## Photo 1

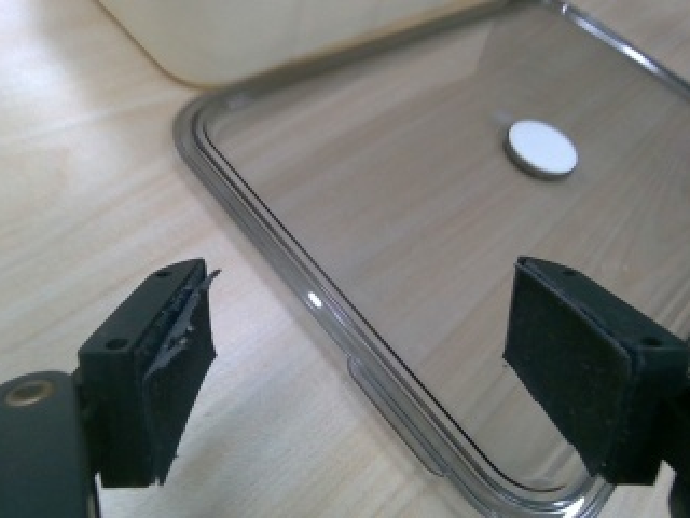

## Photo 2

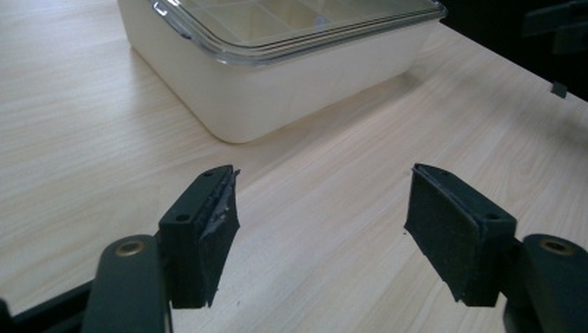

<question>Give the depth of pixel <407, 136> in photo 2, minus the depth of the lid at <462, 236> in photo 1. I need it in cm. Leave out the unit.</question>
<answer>9.9</answer>
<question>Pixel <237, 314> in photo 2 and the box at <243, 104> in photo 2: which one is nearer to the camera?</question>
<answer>pixel <237, 314> in photo 2</answer>
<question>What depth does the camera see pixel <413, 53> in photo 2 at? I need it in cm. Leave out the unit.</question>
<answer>34.6</answer>
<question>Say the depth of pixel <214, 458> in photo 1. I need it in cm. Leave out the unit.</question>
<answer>12.8</answer>
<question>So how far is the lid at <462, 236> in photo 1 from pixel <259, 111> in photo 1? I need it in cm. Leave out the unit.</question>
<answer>10.3</answer>
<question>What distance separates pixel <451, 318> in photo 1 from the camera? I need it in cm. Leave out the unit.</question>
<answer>17.3</answer>
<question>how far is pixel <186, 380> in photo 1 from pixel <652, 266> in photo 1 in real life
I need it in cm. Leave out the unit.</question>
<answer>21.0</answer>
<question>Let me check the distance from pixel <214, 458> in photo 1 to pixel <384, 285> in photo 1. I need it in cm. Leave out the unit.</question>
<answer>8.2</answer>
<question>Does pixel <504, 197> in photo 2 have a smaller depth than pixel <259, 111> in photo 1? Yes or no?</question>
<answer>No</answer>
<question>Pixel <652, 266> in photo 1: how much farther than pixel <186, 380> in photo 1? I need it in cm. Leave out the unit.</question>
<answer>13.1</answer>
